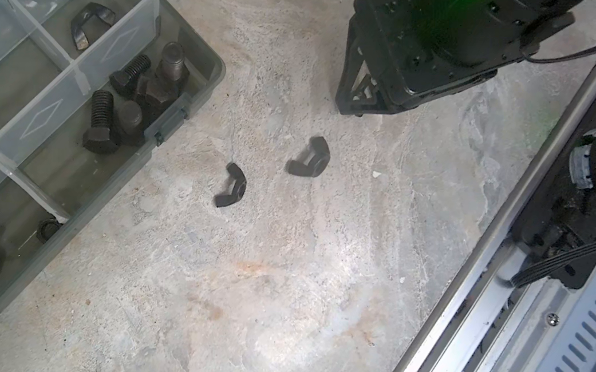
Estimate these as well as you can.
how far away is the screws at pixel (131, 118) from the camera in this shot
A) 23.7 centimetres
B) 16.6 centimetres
A)
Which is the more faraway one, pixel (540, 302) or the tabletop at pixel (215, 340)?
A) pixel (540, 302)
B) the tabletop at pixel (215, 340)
A)
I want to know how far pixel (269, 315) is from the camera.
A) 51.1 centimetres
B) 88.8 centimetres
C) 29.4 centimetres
C)
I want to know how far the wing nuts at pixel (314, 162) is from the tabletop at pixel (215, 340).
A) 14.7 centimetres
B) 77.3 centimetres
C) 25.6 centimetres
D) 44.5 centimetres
A)
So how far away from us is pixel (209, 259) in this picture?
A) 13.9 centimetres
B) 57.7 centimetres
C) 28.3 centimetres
C)
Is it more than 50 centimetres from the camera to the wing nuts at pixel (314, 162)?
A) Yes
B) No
B)
